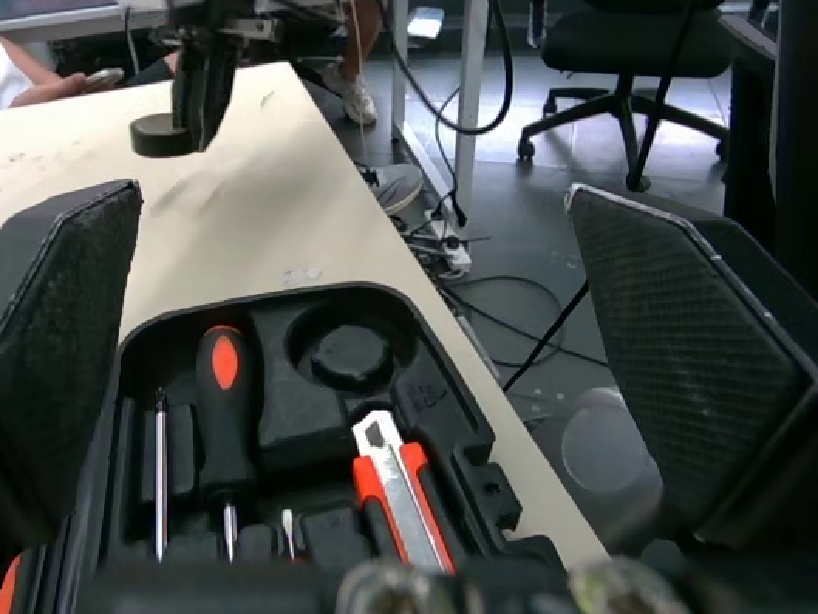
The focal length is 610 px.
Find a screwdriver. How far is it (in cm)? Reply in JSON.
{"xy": [224, 370], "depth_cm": 26.9}
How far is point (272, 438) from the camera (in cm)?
24.0
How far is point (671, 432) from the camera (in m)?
0.073
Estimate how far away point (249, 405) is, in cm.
25.7
